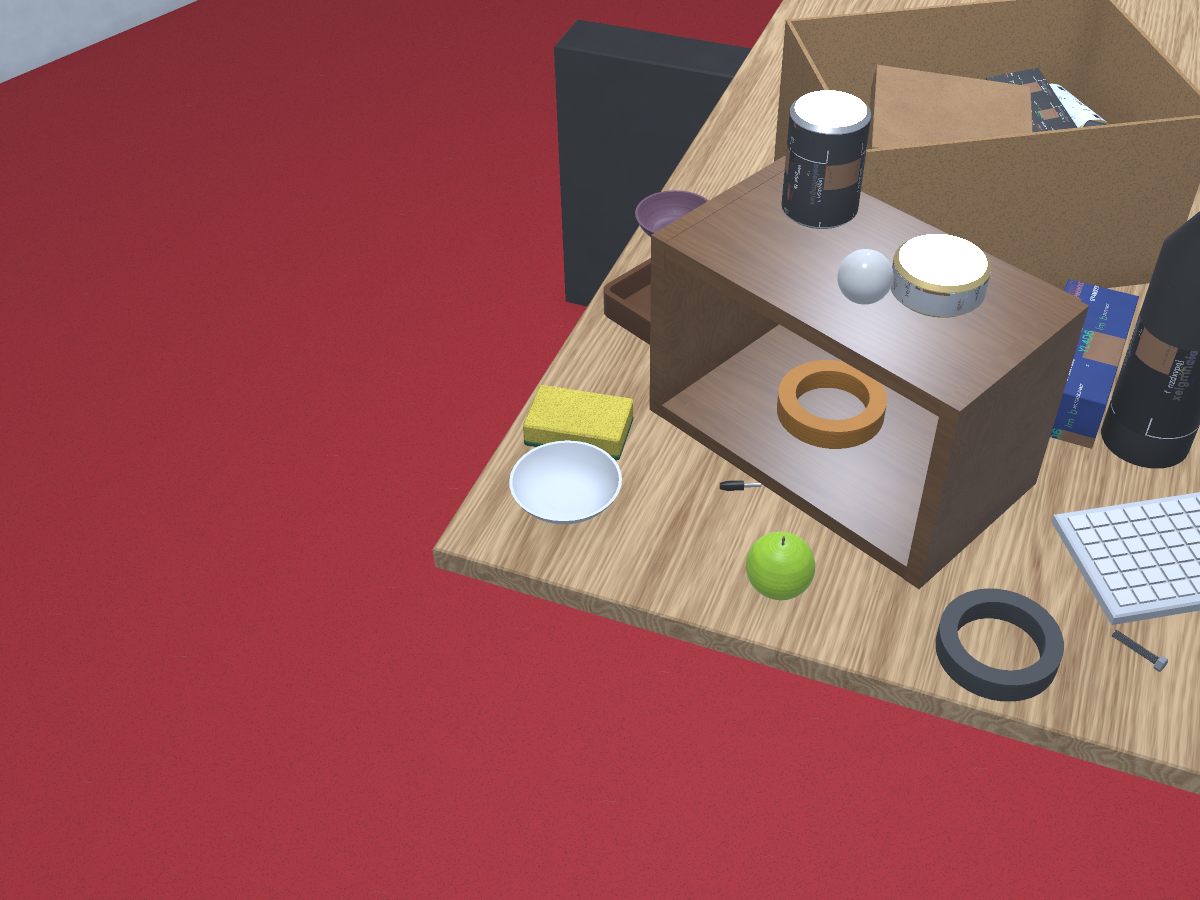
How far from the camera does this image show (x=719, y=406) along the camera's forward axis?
4.636 ft

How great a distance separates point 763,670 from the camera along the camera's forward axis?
7.515ft

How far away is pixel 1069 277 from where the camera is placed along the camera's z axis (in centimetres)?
155.2

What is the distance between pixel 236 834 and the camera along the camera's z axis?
2.086 m

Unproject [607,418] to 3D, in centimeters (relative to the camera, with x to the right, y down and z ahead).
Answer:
(0.8, -3.3, 138.5)

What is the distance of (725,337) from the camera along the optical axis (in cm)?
143.9

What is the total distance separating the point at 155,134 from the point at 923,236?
286.8 cm

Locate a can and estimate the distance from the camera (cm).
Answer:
(825, 158), 122.4 cm

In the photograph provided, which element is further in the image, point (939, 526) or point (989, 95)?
point (989, 95)

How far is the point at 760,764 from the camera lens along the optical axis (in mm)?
2158

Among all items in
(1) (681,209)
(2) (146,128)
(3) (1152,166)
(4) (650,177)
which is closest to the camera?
(3) (1152,166)

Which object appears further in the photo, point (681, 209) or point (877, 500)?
point (681, 209)

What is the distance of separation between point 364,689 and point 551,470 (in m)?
1.053

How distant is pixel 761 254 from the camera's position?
1.255 meters

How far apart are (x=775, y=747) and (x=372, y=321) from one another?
137.2 cm

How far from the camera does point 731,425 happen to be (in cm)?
139.2

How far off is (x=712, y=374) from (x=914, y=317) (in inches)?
12.23

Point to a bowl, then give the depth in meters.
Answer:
(565, 482), 1.356 meters

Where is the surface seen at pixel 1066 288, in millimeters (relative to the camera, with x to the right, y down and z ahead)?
(513, -177, 1473)
